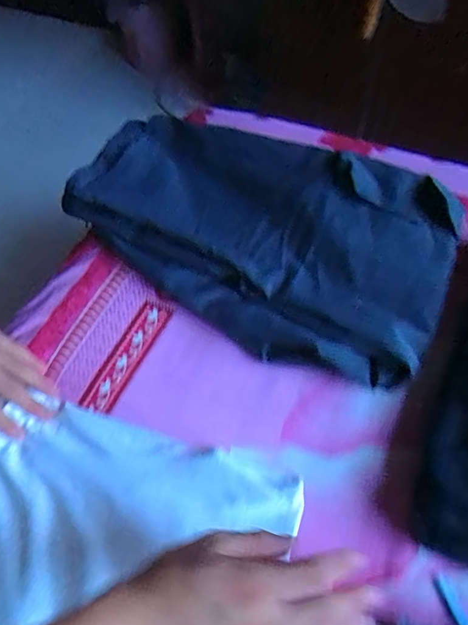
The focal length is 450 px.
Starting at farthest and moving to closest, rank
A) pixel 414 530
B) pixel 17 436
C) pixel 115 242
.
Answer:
pixel 115 242, pixel 17 436, pixel 414 530

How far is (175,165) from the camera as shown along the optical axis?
0.617 m

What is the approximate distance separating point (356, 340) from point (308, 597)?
0.750ft

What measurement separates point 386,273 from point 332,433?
18.3 cm

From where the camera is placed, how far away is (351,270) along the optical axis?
496 mm

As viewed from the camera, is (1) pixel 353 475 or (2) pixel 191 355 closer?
(1) pixel 353 475

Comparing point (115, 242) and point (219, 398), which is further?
point (115, 242)

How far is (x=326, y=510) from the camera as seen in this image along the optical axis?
0.402 m

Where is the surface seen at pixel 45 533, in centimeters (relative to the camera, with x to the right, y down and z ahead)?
(-16.7, 19.5, 39.5)

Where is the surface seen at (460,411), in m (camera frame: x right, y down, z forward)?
(0.206, 0.090, 0.411)

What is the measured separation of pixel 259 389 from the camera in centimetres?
45.6

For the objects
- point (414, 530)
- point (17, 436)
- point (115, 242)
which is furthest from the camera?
point (115, 242)

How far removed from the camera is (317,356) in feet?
1.462

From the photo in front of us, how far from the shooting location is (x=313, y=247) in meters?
0.525

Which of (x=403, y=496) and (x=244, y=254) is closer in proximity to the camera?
(x=403, y=496)

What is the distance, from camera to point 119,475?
41.0 cm

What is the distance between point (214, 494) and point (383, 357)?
20.2cm

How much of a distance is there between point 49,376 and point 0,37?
730 mm

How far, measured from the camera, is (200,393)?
18.55 inches

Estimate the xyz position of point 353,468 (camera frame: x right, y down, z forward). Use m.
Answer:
(0.110, 0.144, 0.416)

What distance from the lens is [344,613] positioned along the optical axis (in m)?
0.292

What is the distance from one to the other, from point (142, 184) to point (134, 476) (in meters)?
0.414

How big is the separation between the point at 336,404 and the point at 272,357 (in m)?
0.079
